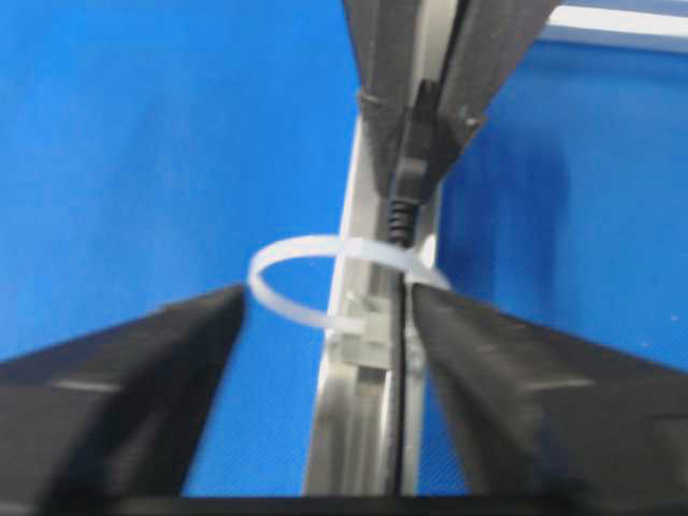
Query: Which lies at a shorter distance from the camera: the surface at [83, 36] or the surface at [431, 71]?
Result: the surface at [431, 71]
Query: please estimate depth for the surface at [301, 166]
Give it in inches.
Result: 10.0in
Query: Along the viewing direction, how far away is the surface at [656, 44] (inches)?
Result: 10.4in
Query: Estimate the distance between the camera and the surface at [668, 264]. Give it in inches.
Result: 9.2in
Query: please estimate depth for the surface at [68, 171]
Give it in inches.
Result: 10.0in
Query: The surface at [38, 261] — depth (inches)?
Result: 9.4in
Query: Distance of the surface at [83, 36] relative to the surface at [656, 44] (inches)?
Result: 8.8in
